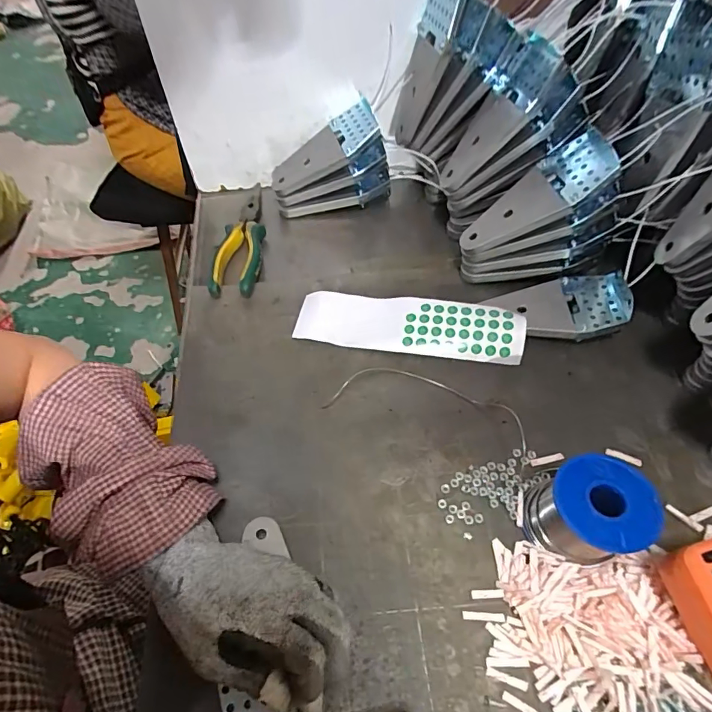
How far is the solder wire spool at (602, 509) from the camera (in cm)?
30.8
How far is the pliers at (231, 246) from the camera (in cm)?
51.3
